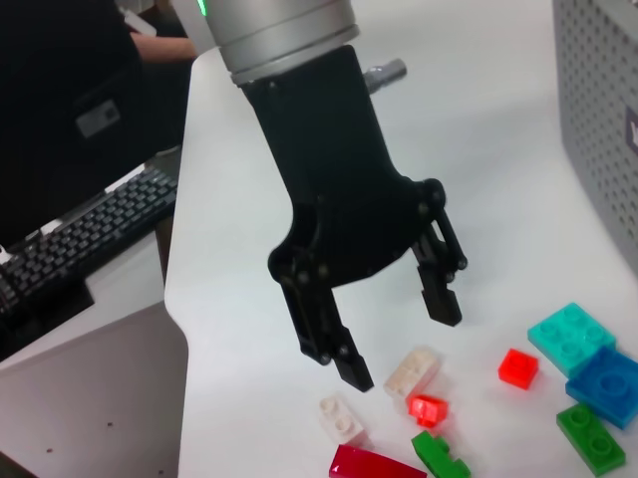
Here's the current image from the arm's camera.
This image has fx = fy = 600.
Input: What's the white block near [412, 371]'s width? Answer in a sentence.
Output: In reality, the white block near [412, 371] is 17 mm wide.
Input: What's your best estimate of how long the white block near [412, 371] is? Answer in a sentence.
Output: The estimate for the length of the white block near [412, 371] is 33 mm.
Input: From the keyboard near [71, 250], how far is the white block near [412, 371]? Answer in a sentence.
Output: distance from the keyboard near [71, 250] to the white block near [412, 371] is roughly 666 mm
